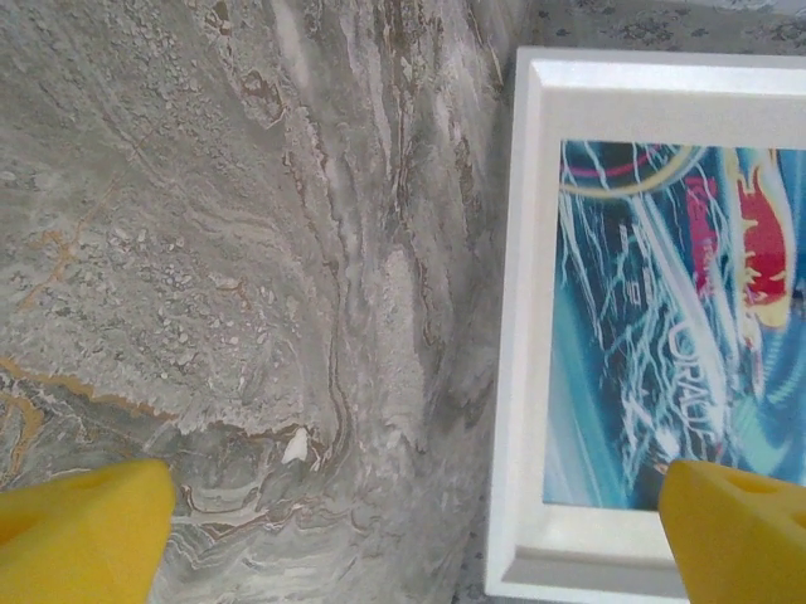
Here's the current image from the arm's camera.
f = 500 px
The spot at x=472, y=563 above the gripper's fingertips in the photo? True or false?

False.

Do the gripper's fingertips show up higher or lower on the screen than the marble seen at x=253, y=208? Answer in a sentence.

In the picture, the gripper's fingertips appear lower than the marble seen at x=253, y=208.

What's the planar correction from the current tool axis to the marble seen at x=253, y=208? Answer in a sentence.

To line the gripper up with the marble seen at x=253, y=208 in its own frame, it should move 5.9 centimeters to the left and 2.5 centimeters up.

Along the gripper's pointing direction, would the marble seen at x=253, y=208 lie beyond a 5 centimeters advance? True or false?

true

